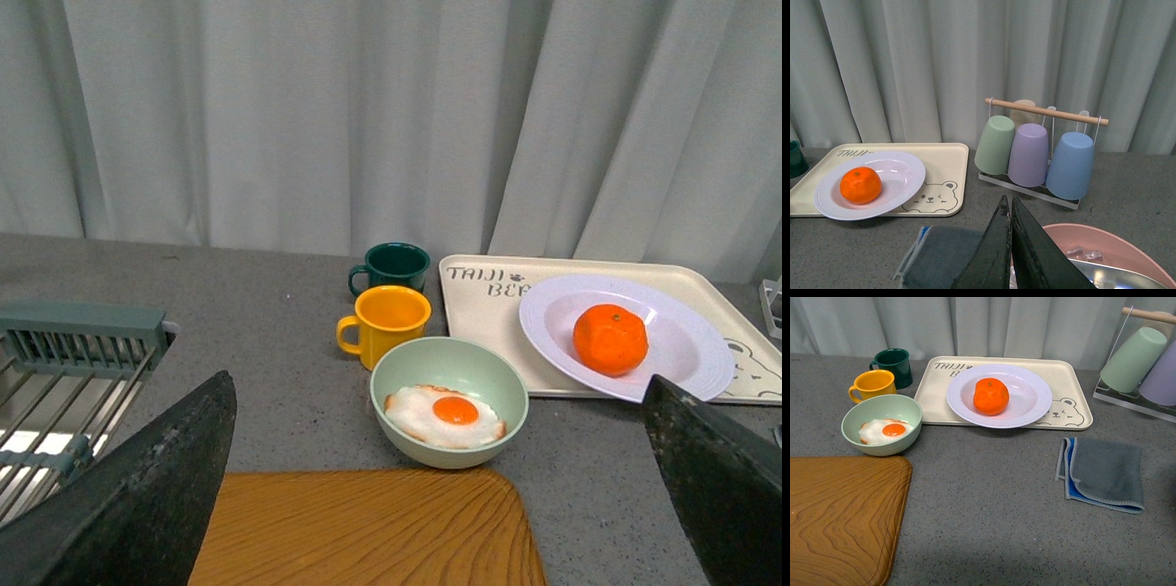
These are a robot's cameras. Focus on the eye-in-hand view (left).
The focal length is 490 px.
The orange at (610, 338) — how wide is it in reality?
roughly 76 millimetres
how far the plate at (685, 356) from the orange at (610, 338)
roughly 128 millimetres
